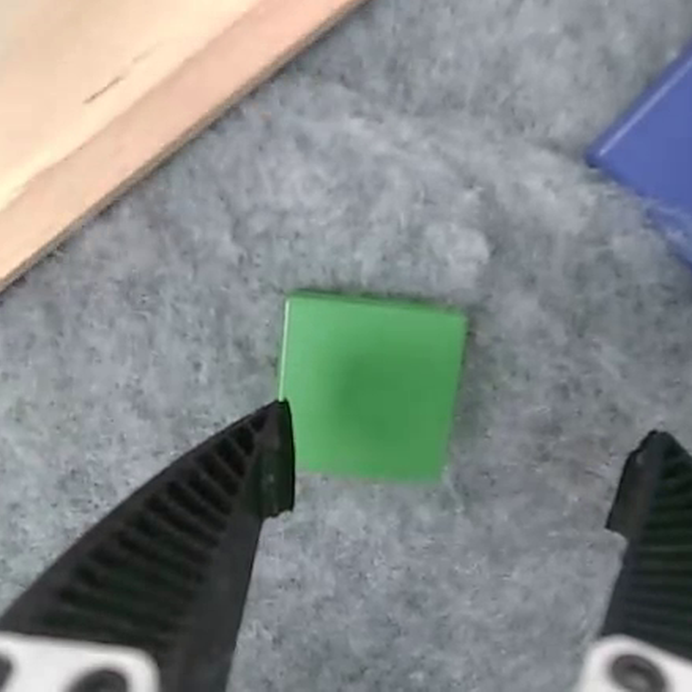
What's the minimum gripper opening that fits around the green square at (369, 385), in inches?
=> The green square at (369, 385): about 1.4 inches.
